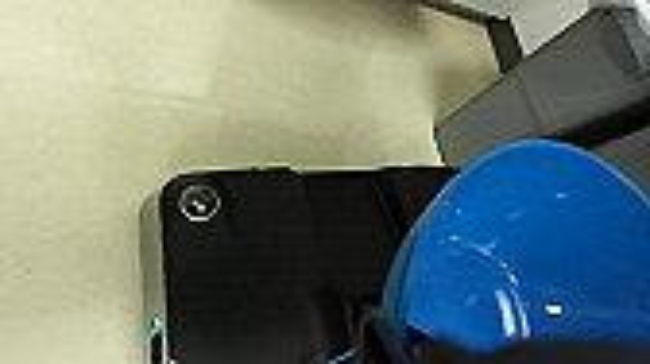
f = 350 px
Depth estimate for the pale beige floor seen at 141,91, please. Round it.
33 inches
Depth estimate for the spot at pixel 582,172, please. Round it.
6 inches
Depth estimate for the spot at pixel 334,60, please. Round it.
44 inches
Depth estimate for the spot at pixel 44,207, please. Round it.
27 inches
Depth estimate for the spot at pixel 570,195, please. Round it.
7 inches
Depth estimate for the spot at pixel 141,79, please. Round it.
33 inches
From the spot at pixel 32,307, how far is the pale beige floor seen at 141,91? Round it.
19 inches
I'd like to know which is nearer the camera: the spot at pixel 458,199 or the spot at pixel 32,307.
the spot at pixel 458,199
